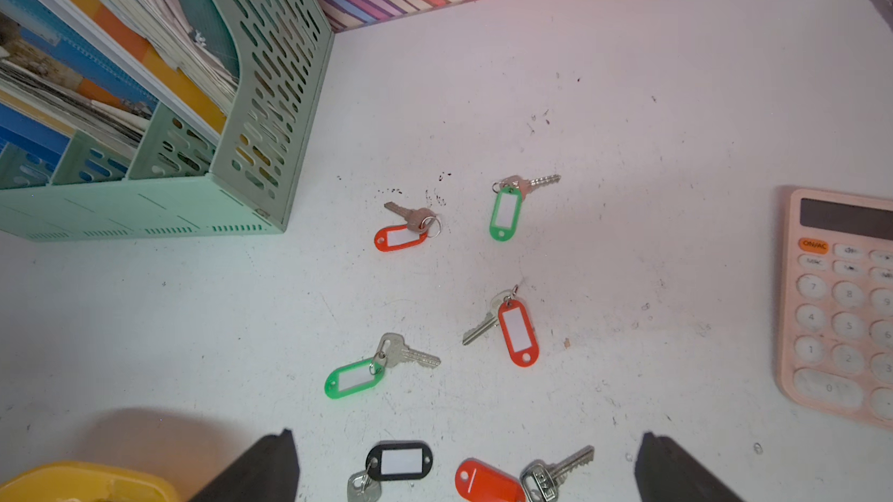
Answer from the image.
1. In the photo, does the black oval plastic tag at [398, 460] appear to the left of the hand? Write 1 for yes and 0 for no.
1
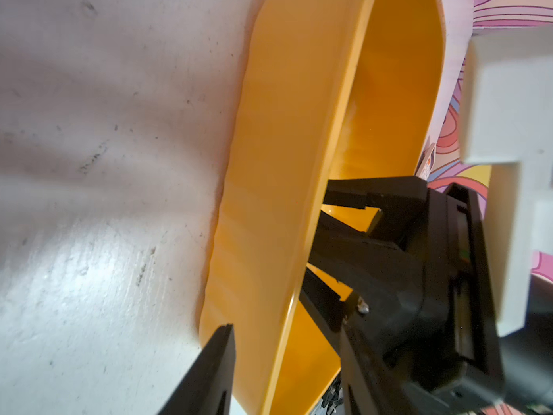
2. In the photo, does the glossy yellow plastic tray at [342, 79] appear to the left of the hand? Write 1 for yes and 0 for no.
0
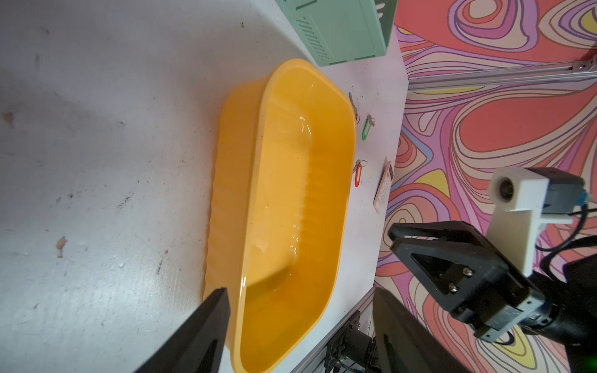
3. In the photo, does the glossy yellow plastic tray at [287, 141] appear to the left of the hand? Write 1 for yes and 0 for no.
1
